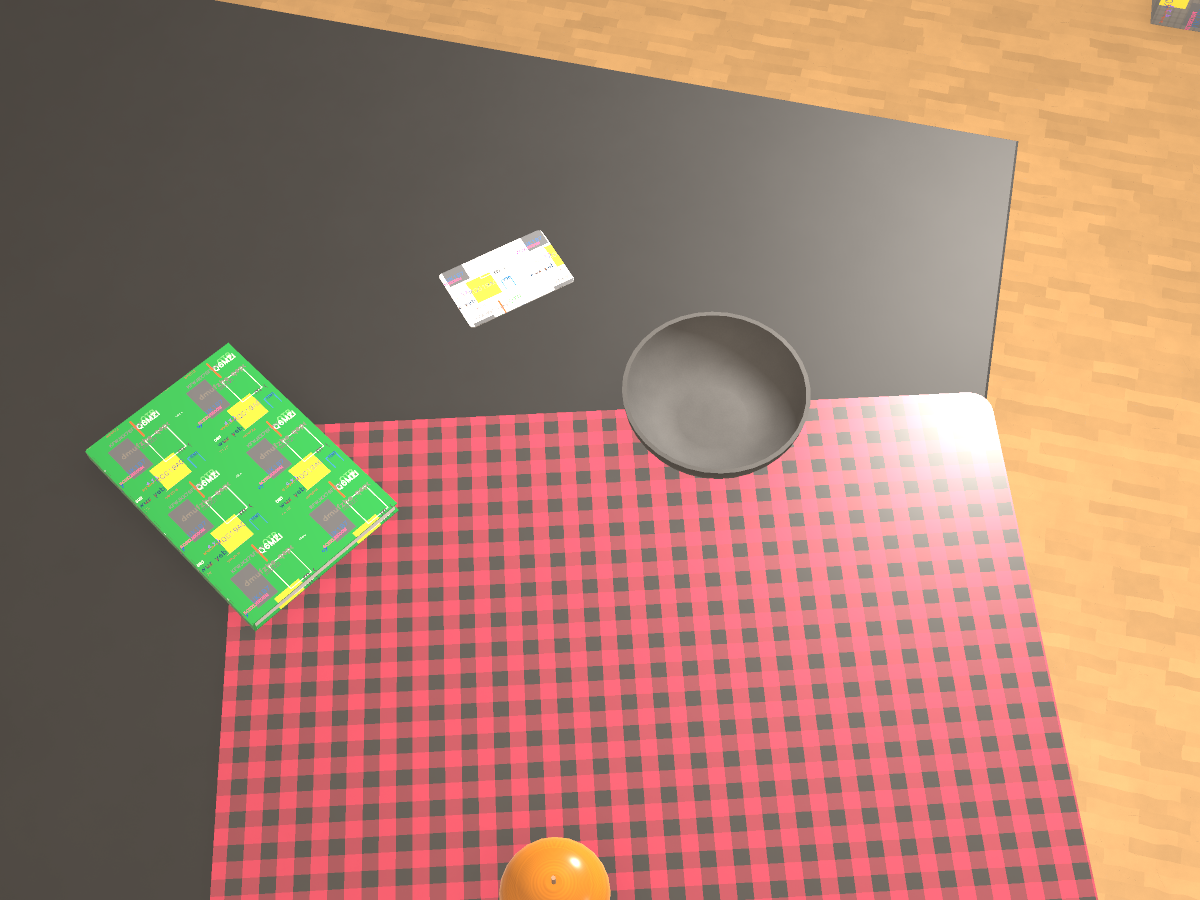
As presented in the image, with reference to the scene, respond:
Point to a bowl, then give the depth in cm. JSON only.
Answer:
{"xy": [716, 394], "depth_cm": 106.0}

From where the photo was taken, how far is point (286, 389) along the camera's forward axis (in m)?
1.07

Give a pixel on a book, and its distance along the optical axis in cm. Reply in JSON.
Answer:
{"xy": [242, 484], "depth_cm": 101.6}

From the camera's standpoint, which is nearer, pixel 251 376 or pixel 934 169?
pixel 251 376

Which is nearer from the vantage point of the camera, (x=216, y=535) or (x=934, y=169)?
(x=216, y=535)

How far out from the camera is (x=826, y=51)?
233.7 cm

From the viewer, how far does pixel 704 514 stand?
3.342 ft

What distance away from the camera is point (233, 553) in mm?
991

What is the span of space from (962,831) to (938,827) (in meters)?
0.01

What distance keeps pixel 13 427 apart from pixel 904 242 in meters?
0.66

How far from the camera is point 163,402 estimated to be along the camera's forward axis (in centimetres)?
104.7

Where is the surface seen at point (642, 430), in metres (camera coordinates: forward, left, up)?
(1.027, -0.029, 0.013)

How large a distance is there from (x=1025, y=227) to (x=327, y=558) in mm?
1476

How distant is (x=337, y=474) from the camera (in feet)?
3.35

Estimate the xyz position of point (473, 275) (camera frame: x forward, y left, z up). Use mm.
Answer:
(1115, 93, 129)

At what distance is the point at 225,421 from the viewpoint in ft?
3.41

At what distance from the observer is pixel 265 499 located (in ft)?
3.31

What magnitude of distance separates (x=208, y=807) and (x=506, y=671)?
19.9 centimetres

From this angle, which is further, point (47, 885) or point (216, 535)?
point (216, 535)
